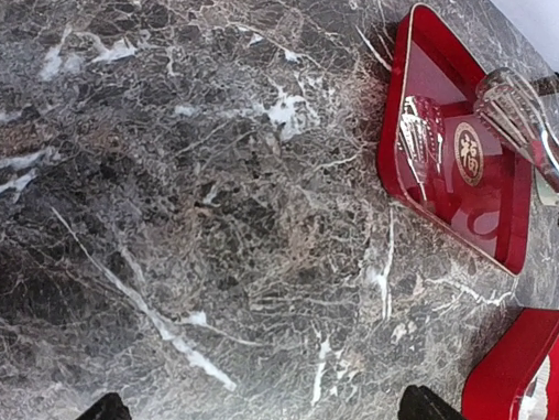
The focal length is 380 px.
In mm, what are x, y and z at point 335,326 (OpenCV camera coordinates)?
(32, 66, 205)

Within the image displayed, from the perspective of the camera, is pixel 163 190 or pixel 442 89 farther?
pixel 442 89

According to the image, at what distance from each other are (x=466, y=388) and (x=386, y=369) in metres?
0.130

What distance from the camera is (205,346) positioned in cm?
16.2

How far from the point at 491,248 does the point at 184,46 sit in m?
0.313

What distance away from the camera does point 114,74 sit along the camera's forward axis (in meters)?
0.145

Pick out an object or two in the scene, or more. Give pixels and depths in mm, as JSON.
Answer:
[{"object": "tray", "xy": [467, 190], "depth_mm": 294}, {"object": "box", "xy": [517, 388], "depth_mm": 255}]

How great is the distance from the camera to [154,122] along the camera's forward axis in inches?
6.08

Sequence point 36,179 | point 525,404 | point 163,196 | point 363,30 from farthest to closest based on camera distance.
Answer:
point 525,404, point 363,30, point 163,196, point 36,179

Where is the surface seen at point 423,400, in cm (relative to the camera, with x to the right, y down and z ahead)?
(3.6, 4.7, 8.1)

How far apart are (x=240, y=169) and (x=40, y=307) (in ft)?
0.355

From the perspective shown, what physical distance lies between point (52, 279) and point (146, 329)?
45 millimetres

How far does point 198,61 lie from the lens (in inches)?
6.59

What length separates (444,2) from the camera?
1.025 ft

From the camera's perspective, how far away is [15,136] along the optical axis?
0.397 feet

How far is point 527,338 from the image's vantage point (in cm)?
31.7

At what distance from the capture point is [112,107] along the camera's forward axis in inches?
5.67

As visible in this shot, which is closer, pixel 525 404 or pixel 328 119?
pixel 328 119
